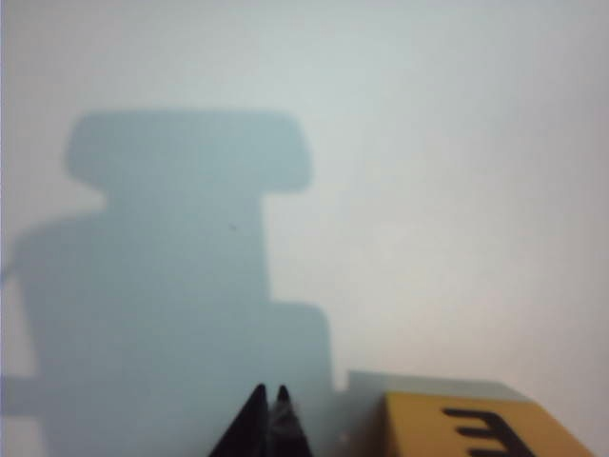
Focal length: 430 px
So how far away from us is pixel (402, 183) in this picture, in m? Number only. 0.143
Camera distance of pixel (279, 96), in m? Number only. 0.146
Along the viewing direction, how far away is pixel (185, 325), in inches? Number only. 5.9
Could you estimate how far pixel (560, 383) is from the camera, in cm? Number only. 13.9
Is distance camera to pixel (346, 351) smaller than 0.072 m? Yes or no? No.
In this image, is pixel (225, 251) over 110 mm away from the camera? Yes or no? Yes.
